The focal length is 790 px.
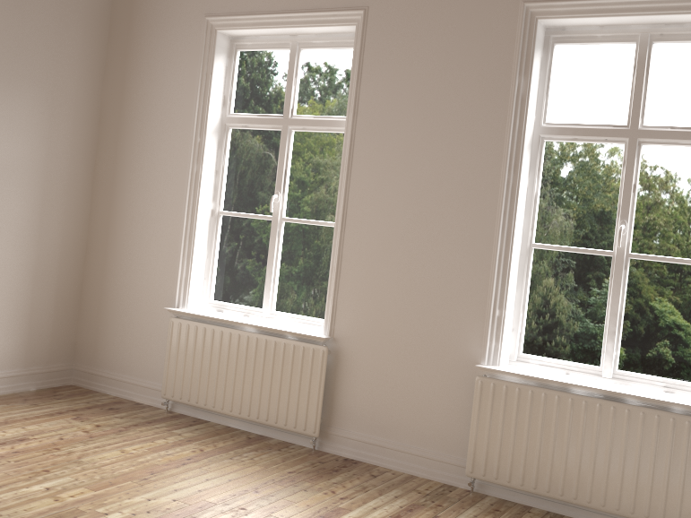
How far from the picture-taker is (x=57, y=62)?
534cm

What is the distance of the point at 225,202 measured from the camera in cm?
538

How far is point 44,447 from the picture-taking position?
13.9ft

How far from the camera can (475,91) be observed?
4.27 m

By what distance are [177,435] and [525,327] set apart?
211 centimetres

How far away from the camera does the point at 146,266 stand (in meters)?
5.44

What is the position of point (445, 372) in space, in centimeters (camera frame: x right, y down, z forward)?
(55, 62, 432)

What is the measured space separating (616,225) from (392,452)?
5.71ft

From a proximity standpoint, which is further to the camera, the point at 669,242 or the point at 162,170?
the point at 162,170

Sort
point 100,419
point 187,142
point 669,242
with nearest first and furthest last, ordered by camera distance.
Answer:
point 669,242 → point 100,419 → point 187,142

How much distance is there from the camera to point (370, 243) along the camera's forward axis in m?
4.57

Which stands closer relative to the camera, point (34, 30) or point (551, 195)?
point (551, 195)

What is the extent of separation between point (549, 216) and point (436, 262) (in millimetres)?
659

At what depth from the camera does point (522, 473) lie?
4.02m

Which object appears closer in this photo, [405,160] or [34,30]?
[405,160]

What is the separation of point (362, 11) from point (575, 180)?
1592 mm

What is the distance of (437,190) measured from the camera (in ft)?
14.3

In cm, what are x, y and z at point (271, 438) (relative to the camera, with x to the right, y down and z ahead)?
(-45, 108, 484)

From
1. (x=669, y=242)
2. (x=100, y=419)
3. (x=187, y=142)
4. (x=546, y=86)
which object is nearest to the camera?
(x=669, y=242)

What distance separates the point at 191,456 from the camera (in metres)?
4.33

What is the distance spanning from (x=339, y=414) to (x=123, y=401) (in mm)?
1636

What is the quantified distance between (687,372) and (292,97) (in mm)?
2853

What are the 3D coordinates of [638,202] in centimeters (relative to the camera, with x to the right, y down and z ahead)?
(151, -29, 403)
